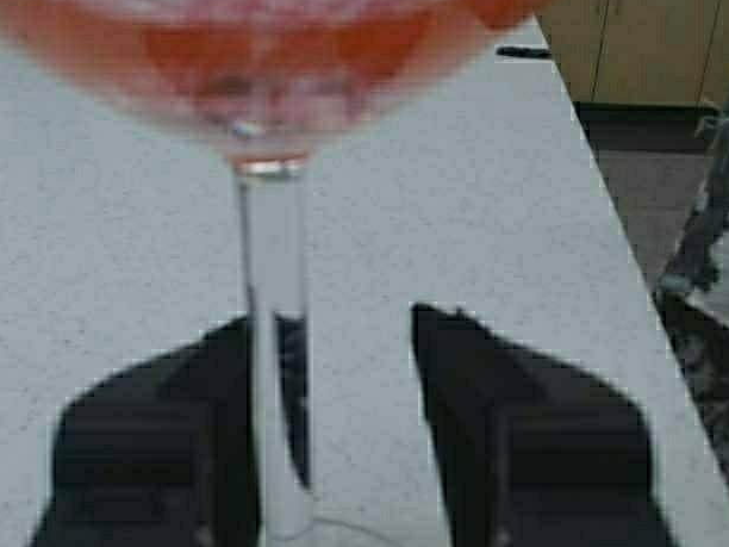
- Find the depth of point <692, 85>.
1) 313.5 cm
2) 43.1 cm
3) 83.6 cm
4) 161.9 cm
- 1
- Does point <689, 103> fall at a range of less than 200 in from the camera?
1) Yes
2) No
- 1
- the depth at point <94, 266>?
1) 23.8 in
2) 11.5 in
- 2
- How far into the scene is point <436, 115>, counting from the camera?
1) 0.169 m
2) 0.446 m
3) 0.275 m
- 2
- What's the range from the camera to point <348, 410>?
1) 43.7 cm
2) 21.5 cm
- 2
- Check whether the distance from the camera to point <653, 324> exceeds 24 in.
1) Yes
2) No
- 2
